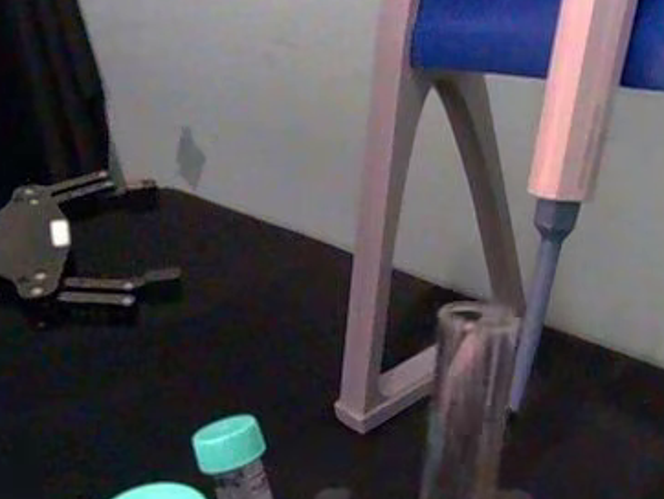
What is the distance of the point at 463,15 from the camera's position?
34.4 cm

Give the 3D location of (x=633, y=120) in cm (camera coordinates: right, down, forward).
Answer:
(17.8, -7.6, 41.6)

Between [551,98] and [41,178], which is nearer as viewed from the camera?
[551,98]

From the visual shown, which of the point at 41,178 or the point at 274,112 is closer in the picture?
the point at 274,112

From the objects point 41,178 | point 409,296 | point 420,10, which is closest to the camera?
point 420,10

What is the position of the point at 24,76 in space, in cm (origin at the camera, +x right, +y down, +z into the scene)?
(-38.3, -21.6, 94.8)

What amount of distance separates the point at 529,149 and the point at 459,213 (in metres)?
0.090

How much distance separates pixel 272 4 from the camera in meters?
0.650

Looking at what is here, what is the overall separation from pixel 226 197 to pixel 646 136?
51.1 cm

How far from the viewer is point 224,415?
0.449 metres

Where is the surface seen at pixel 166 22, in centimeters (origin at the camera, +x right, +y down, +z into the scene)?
(-17.6, -24.2, 80.1)

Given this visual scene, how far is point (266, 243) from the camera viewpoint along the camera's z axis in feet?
2.334

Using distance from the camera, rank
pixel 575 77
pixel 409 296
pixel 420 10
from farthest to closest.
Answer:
pixel 409 296
pixel 420 10
pixel 575 77

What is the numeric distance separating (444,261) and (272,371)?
6.94 inches

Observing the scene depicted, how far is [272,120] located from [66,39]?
39.0cm

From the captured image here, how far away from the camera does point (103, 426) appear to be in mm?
449

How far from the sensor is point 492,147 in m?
0.431

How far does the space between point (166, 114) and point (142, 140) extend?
88 mm

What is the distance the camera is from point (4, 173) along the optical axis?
98.5 centimetres

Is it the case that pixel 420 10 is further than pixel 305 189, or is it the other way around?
pixel 305 189

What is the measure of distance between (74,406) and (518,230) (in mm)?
321

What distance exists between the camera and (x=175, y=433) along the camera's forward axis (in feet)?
1.429

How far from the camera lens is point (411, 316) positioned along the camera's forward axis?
543 millimetres
